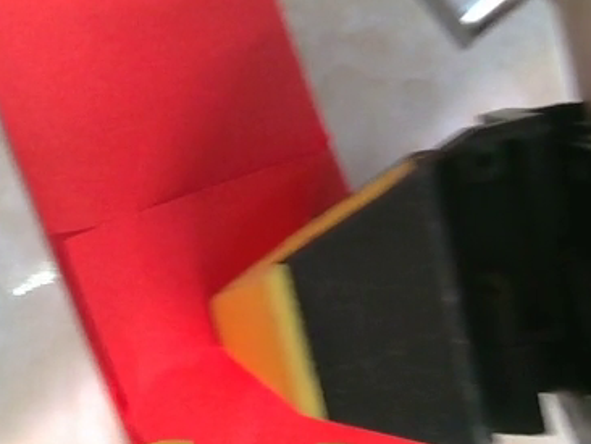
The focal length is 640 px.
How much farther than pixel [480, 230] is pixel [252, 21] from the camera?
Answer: 7.0 centimetres
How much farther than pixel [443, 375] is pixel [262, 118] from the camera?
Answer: 6.5 centimetres
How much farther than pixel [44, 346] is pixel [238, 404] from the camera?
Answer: 2.9 centimetres
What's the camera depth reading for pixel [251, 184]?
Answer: 18.0 centimetres
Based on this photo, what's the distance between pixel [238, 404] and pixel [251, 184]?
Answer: 6.0 centimetres
